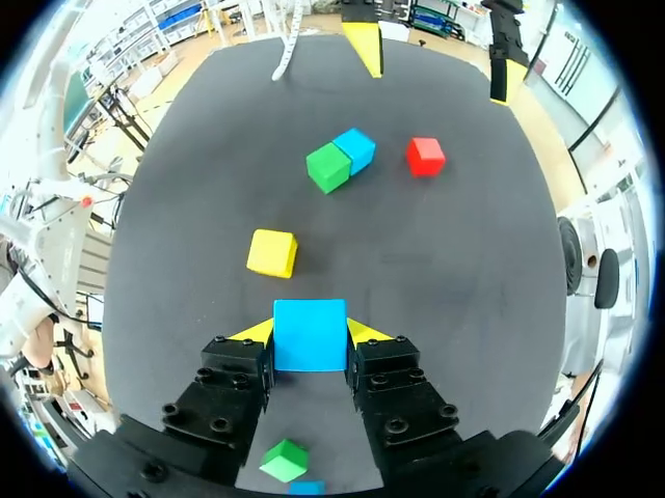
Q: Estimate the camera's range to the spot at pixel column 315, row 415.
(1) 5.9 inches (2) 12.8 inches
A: (1)
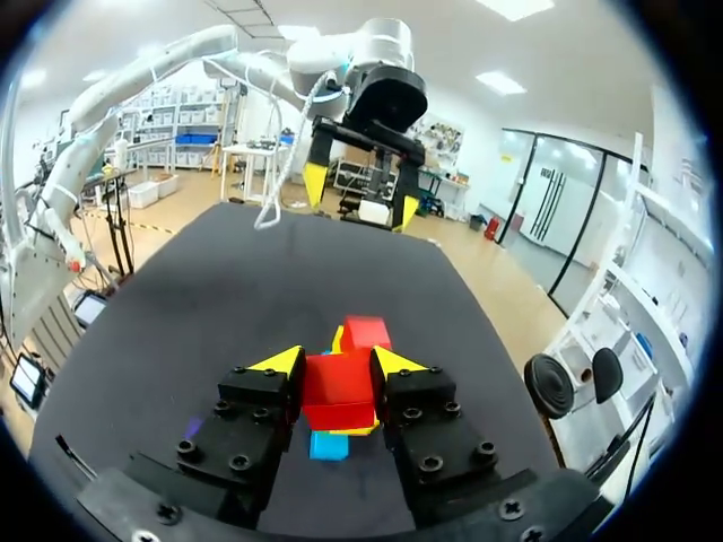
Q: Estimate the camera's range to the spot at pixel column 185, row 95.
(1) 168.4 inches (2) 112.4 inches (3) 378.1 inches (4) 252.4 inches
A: (2)
